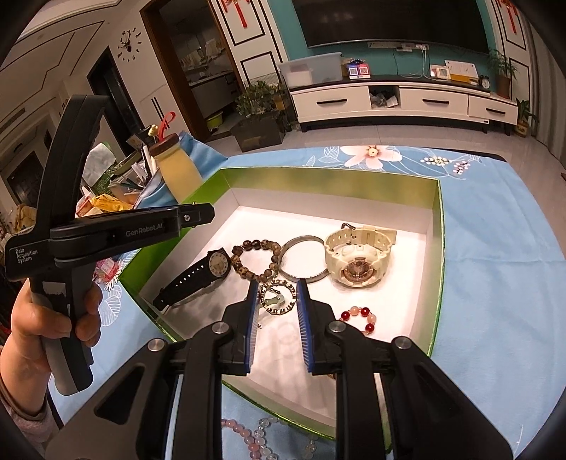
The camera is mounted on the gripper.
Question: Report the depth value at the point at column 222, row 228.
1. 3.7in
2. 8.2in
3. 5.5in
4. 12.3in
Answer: 4. 12.3in

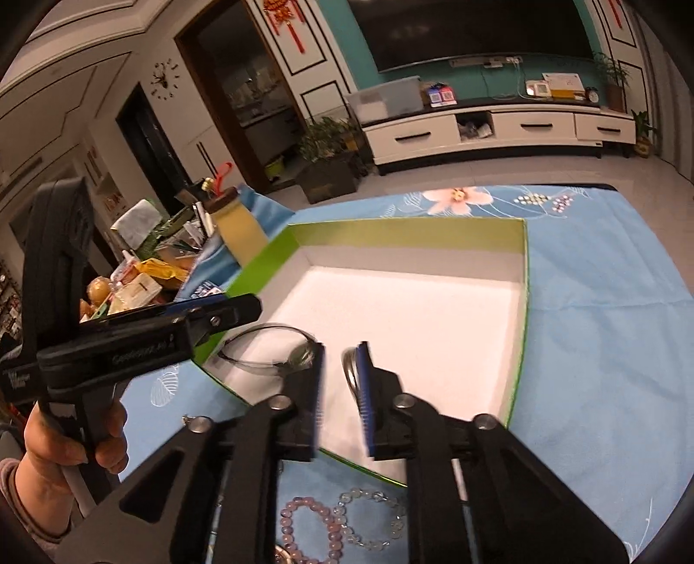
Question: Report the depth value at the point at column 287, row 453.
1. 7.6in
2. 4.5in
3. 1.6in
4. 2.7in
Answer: 4. 2.7in

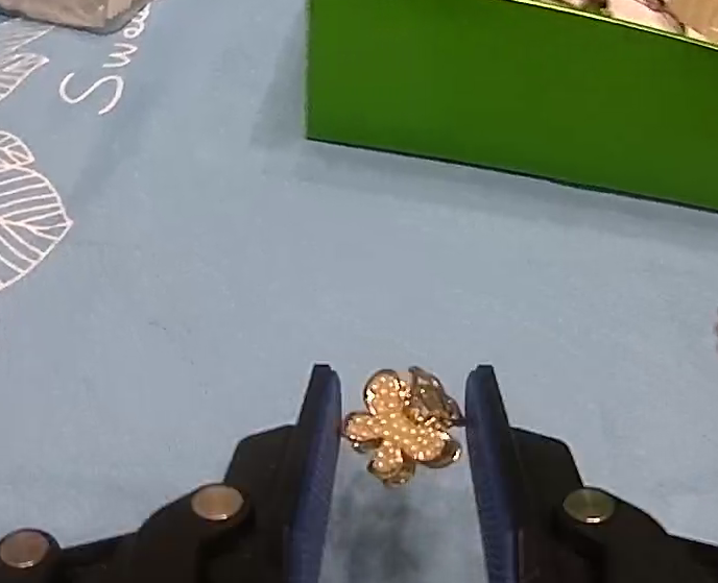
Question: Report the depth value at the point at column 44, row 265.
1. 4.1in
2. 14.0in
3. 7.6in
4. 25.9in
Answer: 3. 7.6in

